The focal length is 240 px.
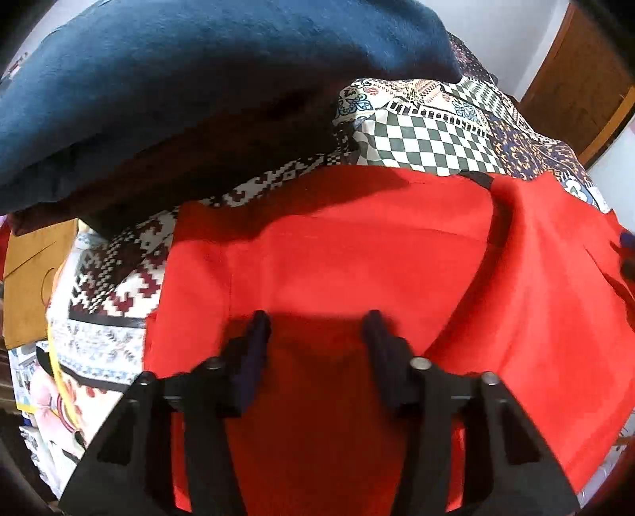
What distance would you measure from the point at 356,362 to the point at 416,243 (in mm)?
73

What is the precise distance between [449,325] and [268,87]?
5.13 inches

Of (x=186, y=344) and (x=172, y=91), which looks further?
(x=186, y=344)

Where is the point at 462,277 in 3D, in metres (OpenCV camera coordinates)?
(0.079, 0.011, 0.116)

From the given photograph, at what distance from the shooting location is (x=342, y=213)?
0.14m

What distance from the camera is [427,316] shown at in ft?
0.36

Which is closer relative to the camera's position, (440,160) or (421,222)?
(421,222)

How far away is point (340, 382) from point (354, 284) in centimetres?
4.8

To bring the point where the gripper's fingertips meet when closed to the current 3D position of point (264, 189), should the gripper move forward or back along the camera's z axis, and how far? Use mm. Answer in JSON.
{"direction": "forward", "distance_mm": 47}

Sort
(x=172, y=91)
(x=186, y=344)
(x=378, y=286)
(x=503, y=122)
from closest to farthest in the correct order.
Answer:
(x=172, y=91) < (x=186, y=344) < (x=378, y=286) < (x=503, y=122)

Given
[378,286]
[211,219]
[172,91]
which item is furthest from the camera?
[211,219]

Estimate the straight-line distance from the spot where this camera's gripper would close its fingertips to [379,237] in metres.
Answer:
0.06

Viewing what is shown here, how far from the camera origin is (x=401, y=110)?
0.21 meters

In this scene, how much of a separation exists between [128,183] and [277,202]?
94mm

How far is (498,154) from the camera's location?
23.1cm

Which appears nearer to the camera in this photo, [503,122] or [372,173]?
[372,173]

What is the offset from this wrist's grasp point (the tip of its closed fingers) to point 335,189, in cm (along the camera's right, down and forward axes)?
(1.2, -7.8, 2.2)

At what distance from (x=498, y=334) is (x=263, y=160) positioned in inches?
6.90

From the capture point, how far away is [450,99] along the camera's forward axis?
0.23 metres

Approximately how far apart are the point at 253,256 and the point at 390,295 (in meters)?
0.08

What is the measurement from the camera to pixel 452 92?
23.2 cm

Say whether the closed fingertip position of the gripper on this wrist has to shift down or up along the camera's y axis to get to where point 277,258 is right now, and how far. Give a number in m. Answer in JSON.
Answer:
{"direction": "up", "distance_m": 0.034}

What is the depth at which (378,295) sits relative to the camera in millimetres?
117

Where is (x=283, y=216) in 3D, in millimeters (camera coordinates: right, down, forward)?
(-20, -24, 144)

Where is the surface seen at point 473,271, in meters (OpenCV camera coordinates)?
(0.087, 0.008, 0.116)

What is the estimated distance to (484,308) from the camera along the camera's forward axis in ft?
0.32

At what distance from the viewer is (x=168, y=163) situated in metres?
0.10
